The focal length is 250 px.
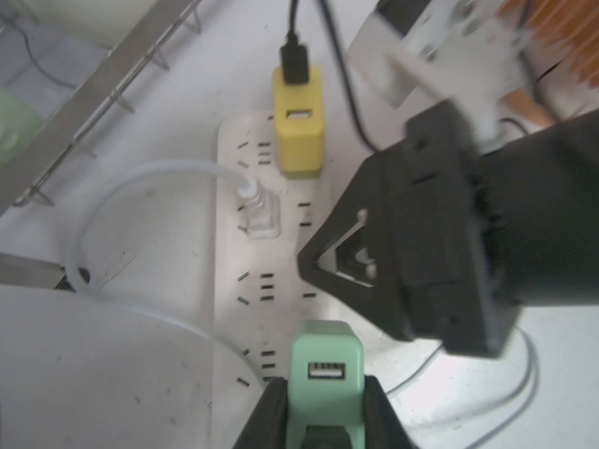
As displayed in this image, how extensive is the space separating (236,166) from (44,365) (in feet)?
0.587

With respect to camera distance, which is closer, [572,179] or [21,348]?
[572,179]

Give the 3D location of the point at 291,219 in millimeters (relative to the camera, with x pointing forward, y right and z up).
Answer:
(174, -5, 3)

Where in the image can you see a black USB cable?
(294,66)

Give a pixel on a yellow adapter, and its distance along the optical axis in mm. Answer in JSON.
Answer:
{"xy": [300, 135], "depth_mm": 140}

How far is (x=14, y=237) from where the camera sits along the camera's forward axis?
18.3 centimetres

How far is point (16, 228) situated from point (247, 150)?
0.587 feet

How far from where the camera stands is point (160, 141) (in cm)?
20.3

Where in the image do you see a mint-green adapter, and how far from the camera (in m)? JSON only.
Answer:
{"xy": [326, 358], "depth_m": 0.078}

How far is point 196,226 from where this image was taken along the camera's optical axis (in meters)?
0.185

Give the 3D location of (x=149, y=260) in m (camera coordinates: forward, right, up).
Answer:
(0.181, -0.109, -0.025)

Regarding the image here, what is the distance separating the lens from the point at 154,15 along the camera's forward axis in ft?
0.468

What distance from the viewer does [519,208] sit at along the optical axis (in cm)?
7.5

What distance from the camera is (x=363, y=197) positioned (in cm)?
10.4

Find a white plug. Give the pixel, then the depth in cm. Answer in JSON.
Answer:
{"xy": [260, 217], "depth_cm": 16.3}

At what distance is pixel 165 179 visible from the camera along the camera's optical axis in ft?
0.641

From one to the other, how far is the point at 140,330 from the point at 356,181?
171 millimetres

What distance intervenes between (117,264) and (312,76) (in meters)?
0.178

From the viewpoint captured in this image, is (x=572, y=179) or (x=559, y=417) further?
(x=559, y=417)

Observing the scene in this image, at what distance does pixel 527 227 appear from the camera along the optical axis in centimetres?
7.4
